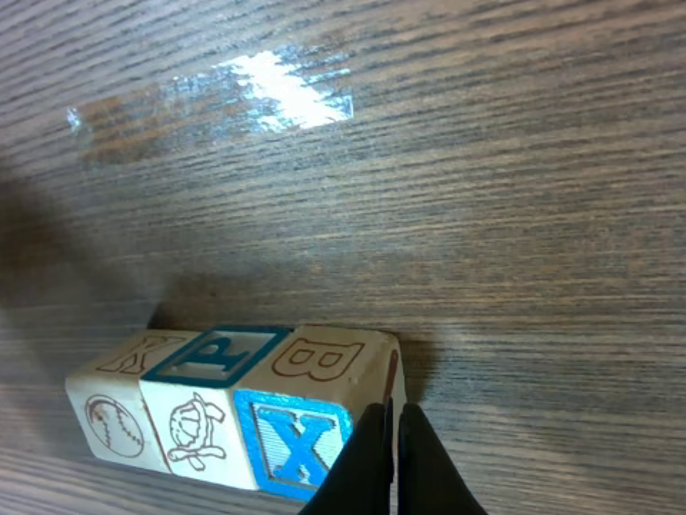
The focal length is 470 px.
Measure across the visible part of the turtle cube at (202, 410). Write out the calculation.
Real size ≈ 4.0 cm
Endpoints: (189, 477), (221, 326)
Apparent size = sqrt((221 - 189)^2 + (477 - 326)^2) = 154 px
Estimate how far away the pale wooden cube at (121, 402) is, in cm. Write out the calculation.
Real size ≈ 3.5 cm
Endpoints: (109, 459), (136, 335)
Apparent size = sqrt((136 - 109)^2 + (459 - 335)^2) = 127 px
Distance from the camera = focal length * real size / apparent size = 470 * 3.5 / 127 = 13.0 cm
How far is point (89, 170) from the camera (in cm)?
13.6
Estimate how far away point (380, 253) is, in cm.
11.1
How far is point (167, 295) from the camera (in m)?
0.142
